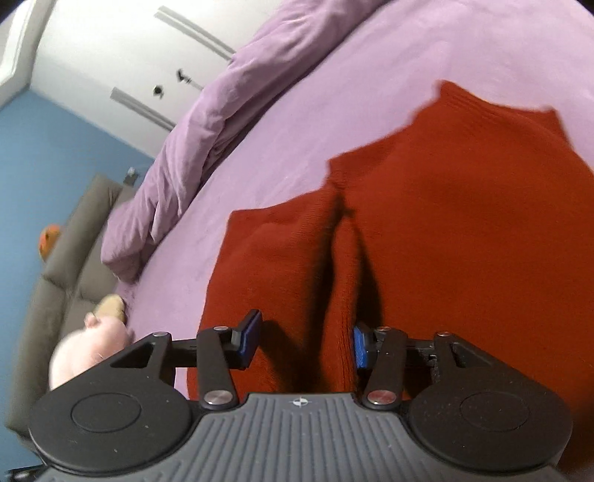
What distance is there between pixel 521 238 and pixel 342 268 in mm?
95

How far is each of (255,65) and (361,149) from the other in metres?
0.474

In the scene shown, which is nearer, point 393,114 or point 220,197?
point 393,114

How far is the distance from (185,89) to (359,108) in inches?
79.91

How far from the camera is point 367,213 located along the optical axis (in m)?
0.170

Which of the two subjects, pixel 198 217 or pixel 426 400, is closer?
pixel 426 400

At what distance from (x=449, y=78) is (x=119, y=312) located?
121.5 centimetres

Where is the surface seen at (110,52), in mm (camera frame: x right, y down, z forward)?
(-1439, -1515, 1301)

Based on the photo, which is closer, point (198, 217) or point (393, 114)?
point (393, 114)

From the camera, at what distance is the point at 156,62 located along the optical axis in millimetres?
1491

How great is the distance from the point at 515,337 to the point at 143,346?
146 mm

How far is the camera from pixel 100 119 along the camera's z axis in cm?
176.5

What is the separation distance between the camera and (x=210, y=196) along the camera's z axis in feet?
2.102

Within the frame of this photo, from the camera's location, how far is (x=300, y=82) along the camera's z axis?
52.3cm

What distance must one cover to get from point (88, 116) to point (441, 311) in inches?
110.51

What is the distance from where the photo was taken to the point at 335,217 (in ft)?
0.551

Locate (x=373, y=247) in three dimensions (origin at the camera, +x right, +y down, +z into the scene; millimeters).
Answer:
(42, -2, 156)

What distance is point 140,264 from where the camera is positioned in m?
1.079

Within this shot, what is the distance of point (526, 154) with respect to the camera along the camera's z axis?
10.6 centimetres

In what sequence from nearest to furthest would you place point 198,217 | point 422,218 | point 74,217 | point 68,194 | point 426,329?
1. point 426,329
2. point 422,218
3. point 198,217
4. point 74,217
5. point 68,194

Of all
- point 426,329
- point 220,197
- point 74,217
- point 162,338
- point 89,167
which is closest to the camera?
point 162,338

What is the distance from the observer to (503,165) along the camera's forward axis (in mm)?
113

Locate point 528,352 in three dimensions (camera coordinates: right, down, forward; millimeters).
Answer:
(97, 43, 82)
